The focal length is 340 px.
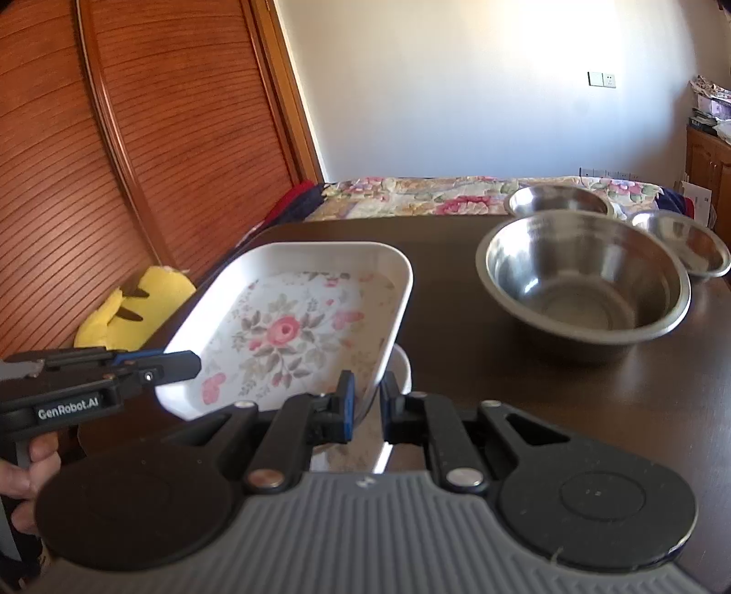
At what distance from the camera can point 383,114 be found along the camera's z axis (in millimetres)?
1928

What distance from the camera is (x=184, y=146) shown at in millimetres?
844

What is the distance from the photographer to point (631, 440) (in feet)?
0.488

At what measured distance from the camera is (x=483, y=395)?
0.213 metres

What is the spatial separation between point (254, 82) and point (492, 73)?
4.282ft

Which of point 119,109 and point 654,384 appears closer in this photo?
point 654,384

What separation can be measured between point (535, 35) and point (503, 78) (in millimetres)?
347

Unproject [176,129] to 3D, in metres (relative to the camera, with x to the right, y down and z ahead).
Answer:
(-0.576, -0.516, 0.802)

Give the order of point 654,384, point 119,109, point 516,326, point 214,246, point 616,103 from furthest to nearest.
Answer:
point 616,103
point 214,246
point 119,109
point 516,326
point 654,384

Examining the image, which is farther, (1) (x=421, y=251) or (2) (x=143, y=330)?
(2) (x=143, y=330)

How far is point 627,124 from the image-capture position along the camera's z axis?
130.0cm

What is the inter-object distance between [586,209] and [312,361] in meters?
0.347

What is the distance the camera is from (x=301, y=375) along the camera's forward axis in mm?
171

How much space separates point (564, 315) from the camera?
248 mm

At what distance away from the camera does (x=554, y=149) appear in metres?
1.620

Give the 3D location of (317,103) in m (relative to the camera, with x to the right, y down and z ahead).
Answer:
(-0.347, -1.362, 2.033)

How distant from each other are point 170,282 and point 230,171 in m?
0.513

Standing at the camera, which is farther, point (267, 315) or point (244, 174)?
point (244, 174)

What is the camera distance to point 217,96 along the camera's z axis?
2.977 ft

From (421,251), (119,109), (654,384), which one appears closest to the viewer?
(654,384)

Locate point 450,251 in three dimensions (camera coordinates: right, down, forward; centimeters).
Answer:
(9.2, -5.6, 36.8)

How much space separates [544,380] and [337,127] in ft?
7.514

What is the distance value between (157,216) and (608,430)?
3.394ft
